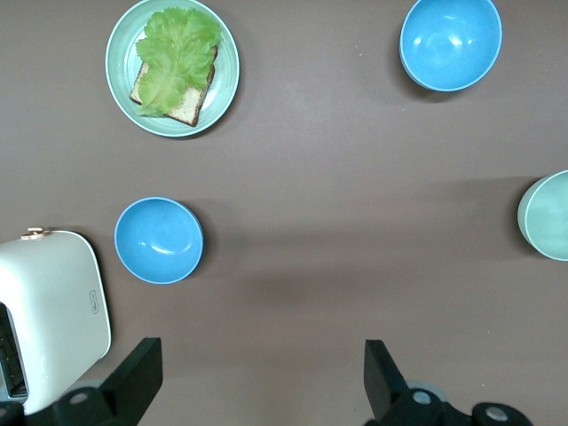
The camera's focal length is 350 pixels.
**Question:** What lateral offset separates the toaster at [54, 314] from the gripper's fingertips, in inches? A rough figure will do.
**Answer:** Approximately 12 in left.

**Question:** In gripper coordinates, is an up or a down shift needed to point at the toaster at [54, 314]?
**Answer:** The gripper should go down.

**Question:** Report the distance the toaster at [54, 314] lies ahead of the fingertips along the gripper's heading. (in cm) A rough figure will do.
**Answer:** 29 cm more.

